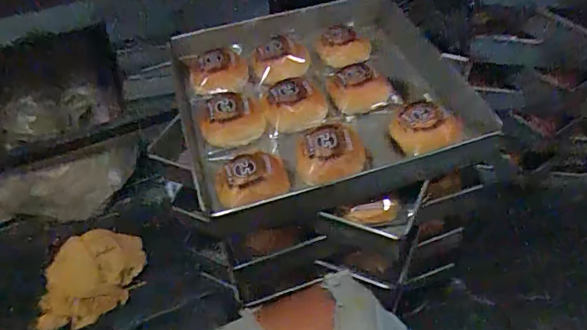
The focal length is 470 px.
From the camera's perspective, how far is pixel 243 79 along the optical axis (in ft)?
2.592

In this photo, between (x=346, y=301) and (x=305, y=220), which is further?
(x=305, y=220)

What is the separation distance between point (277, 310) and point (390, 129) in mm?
307

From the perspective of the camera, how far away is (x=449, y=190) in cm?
69.1

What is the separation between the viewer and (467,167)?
0.658 m

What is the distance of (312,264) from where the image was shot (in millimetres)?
694

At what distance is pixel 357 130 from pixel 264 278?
25.7 centimetres

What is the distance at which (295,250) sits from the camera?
2.219 ft

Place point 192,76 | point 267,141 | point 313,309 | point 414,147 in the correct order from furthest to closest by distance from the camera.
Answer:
point 192,76 → point 267,141 → point 414,147 → point 313,309

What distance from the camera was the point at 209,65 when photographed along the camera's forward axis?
777 millimetres

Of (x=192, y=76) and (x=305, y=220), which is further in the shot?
(x=192, y=76)

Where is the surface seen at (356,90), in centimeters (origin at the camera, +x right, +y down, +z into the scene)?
(9.5, -11.3, 70.8)

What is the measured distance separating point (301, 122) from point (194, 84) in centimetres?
21.0

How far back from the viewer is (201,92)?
2.696ft

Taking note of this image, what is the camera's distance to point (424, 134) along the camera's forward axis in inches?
25.48

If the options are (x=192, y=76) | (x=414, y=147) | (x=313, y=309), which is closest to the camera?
(x=313, y=309)

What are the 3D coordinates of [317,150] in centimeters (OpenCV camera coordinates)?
(3.3, -1.9, 64.6)

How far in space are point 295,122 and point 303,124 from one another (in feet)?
0.042

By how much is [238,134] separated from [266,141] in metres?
0.043

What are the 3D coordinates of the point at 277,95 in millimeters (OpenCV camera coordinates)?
(-25, -107, 728)

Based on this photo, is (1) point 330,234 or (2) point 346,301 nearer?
(2) point 346,301

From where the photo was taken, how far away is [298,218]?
64.2 centimetres

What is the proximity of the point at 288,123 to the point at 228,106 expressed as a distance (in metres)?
0.094
